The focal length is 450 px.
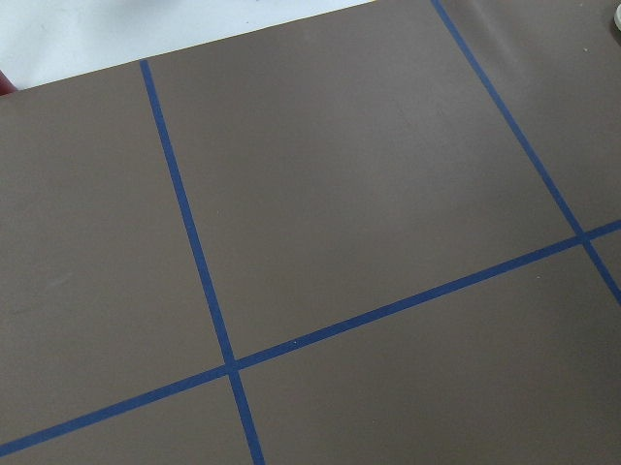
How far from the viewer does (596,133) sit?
1.799 feet

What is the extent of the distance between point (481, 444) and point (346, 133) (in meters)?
0.356

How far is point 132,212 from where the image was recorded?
491 mm

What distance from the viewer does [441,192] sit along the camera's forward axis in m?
0.512

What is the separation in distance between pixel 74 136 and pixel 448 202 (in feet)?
1.433

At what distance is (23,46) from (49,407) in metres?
0.510

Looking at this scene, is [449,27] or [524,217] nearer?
[524,217]

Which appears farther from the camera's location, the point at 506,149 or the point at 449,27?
the point at 449,27

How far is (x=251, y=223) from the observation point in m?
0.490

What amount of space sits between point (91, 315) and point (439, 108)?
45.5cm

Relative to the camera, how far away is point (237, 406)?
423mm

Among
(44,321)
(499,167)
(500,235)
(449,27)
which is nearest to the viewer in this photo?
(44,321)

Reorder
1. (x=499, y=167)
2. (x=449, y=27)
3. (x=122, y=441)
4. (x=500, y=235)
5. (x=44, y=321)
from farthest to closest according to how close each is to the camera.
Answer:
(x=449, y=27) → (x=499, y=167) → (x=500, y=235) → (x=44, y=321) → (x=122, y=441)

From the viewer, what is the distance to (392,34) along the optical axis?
0.594 metres

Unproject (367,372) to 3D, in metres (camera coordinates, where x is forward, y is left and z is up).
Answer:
(0.438, -0.055, -0.133)

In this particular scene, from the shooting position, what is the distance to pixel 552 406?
1.416 ft

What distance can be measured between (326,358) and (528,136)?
0.359m

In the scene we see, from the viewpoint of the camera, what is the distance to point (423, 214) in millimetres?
501

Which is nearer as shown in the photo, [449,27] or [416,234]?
[416,234]

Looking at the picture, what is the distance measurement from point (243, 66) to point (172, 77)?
0.290ft

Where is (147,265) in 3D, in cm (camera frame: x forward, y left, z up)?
(47.0, 16.9, -3.2)

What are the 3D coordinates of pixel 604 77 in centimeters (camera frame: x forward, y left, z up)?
(58.0, -38.0, 20.3)

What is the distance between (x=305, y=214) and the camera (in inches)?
19.54
